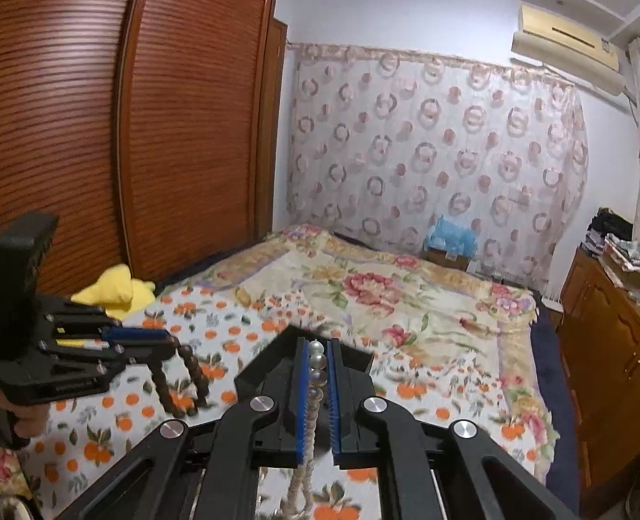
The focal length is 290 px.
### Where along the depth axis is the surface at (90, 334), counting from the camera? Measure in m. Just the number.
0.177

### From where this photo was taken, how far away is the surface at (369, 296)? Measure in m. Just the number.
1.137

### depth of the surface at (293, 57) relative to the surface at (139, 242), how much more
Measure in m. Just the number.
1.091

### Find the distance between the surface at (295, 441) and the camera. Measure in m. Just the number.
0.066

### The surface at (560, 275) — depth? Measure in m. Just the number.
1.590

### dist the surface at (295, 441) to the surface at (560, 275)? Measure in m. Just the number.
2.350

